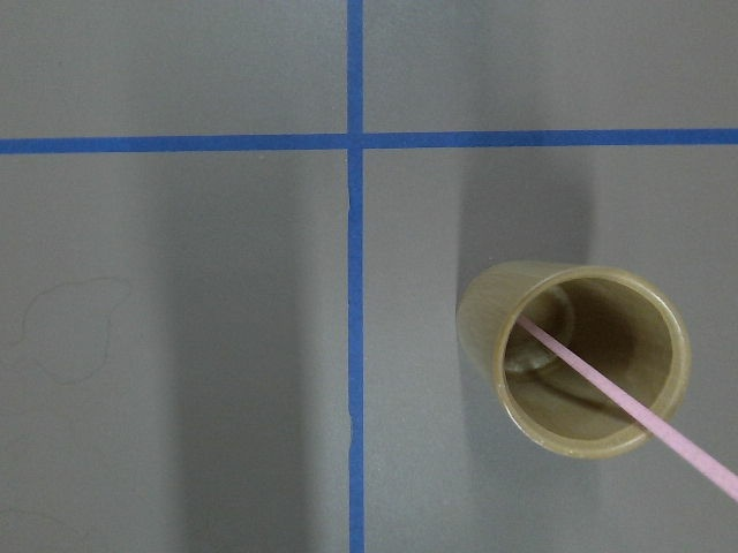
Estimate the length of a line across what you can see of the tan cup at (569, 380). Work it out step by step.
True size ≈ 8.0 cm
Opposite edges: (564, 454), (579, 266)
Apparent size = √((579 - 564)² + (454 - 266)²) = 189 px
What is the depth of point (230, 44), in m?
0.348
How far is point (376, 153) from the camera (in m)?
0.349
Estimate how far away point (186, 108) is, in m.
0.351
